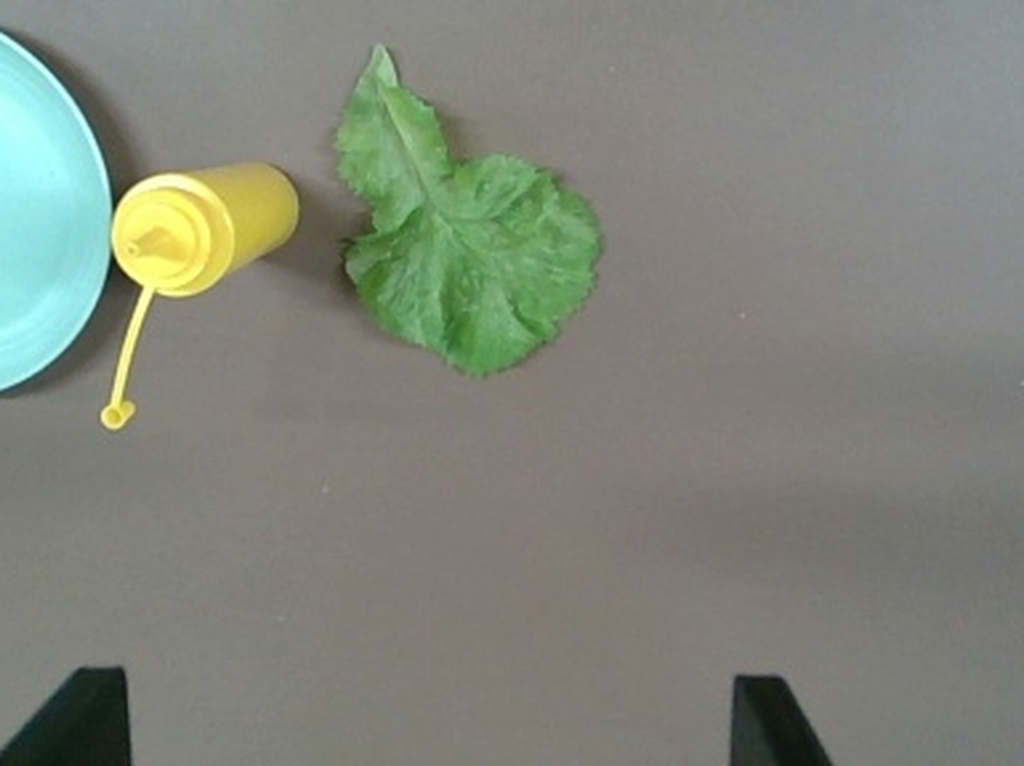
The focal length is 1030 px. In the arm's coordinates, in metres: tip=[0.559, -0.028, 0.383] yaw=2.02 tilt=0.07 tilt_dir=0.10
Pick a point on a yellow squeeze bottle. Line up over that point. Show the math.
Yellow squeeze bottle: pixel (190, 227)
Going straight down, the gripper lands at: (494, 309)
Error right in the image ≈ -0.111 m
Error up in the image ≈ 0.056 m
Image right, in the arm's axes = (cos(yaw), sin(yaw)) = (cos(2.02), sin(2.02)) = (-0.434, 0.901)
Image up, in the arm's axes = (-sin(yaw), cos(yaw)) = (-0.901, -0.434)
Move = error right × image right + error up × image up = -0.111 × (-0.434, 0.901) + 0.056 × (-0.901, -0.434) = (-0.002, -0.124) m
Target = tip + move = (0.559, -0.028) + (-0.002, -0.124) = (0.557, -0.152) m
Length of the move = √((-0.002)² + (-0.124)²) = 0.124 m
Lined up before moving (within 0.02 m)? 0.124 ≥ 0.02, so no
